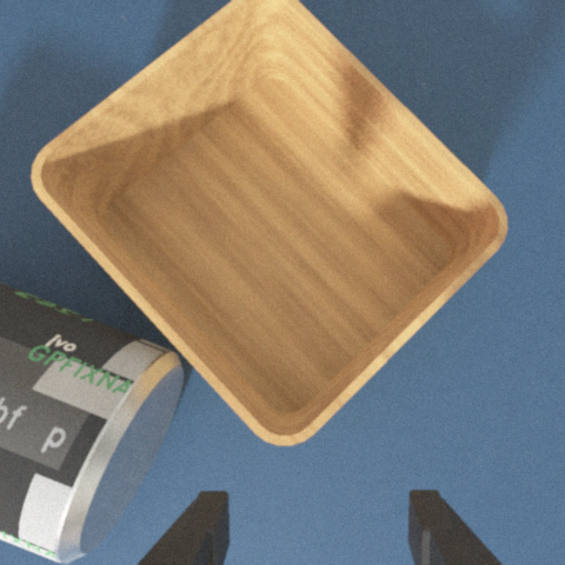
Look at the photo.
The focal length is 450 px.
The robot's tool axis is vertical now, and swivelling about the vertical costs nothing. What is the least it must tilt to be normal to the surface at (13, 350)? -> 37 degrees
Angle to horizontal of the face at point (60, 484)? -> 6 degrees
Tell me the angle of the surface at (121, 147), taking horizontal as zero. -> 90 degrees
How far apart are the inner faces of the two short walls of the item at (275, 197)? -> 0.13 m
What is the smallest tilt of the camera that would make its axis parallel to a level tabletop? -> 81 degrees
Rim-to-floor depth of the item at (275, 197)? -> 0.05 m
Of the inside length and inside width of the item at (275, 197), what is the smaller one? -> 0.11 m
